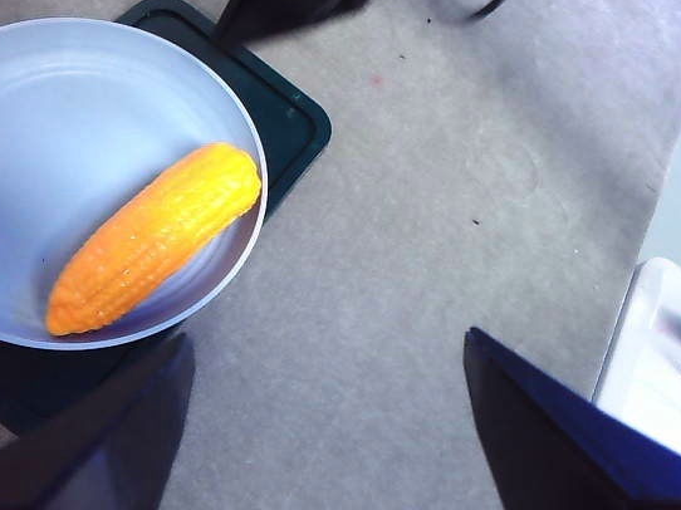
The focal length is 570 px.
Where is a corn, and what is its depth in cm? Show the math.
Pixel: (200, 195)
Edges: (47, 327), (247, 154)
Span in the image = √((247 − 47)² + (327 − 154)²) = 264 px
Physical span ≈ 13.1 cm
Distance from the camera = focal length × physical span / span in the image = 570 × 13.1 / 264 = 28.3 cm
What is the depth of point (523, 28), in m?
0.53
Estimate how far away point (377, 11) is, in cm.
48.5
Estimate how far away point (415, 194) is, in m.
0.42
